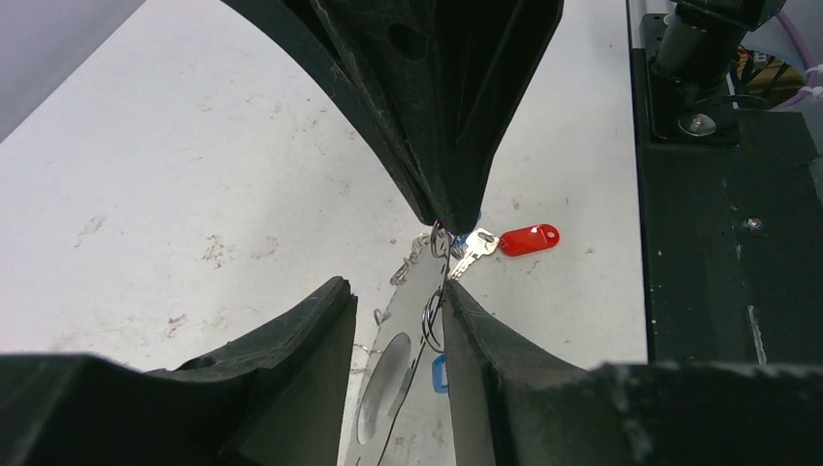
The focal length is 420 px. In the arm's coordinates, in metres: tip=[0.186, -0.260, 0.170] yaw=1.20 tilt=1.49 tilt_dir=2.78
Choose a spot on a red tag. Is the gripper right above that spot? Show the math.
Red tag: pixel (529, 240)
Where the gripper would land: (430, 398)
Offset right in the image ≈ 0.081 m
Offset up in the image ≈ 0.117 m
Image right, in the arm's axes = (cos(yaw), sin(yaw)) = (cos(1.20), sin(1.20)) = (0.362, 0.932)
Image up, in the arm's axes = (-sin(yaw), cos(yaw)) = (-0.932, 0.362)
Move = offset right · image right + offset up · image up = 0.081 · (0.362, 0.932) + 0.117 · (-0.932, 0.362) = (-0.080, 0.118) m
New position = tip + move = (0.186, -0.260) + (-0.080, 0.118) = (0.106, -0.142) m
Length of the move = √((-0.080)² + 0.118²) = 0.143 m
Lined up (within 0.02 m)? 0.143 ≥ 0.02, so no
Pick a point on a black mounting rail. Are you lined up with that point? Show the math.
Black mounting rail: pixel (719, 244)
Where the gripper would land: (430, 398)
Offset right in the image ≈ 0.221 m
Offset up in the image ≈ 0.106 m
Image right, in the arm's axes = (cos(yaw), sin(yaw)) = (cos(1.20), sin(1.20)) = (0.362, 0.932)
Image up, in the arm's axes = (-sin(yaw), cos(yaw)) = (-0.932, 0.362)
Move = offset right · image right + offset up · image up = 0.221 · (0.362, 0.932) + 0.106 · (-0.932, 0.362) = (-0.019, 0.244) m
New position = tip + move = (0.186, -0.260) + (-0.019, 0.244) = (0.167, -0.016) m
Length of the move = √((-0.019)² + 0.244²) = 0.245 m
Lined up (within 0.02 m)? 0.245 ≥ 0.02, so no
